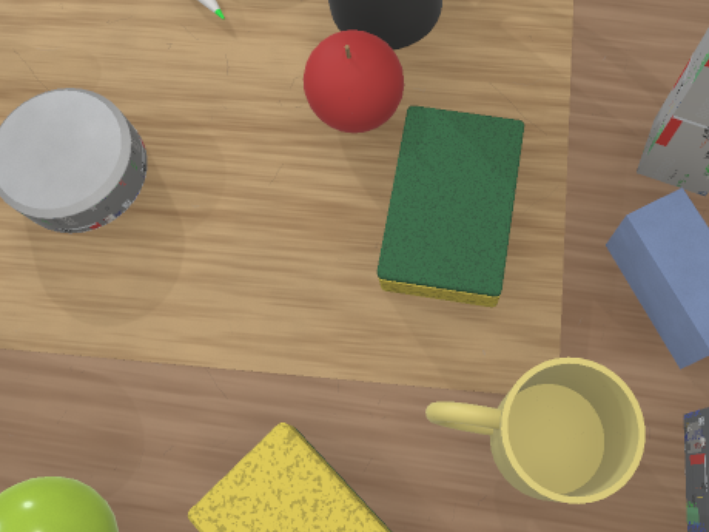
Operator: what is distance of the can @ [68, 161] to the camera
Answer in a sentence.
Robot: The can @ [68, 161] has a depth from the camera of 18 in.
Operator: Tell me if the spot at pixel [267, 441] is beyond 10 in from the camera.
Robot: yes
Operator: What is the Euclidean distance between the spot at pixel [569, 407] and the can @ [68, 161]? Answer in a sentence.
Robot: The vector from the spot at pixel [569, 407] to the can @ [68, 161] has a length of 13 in.
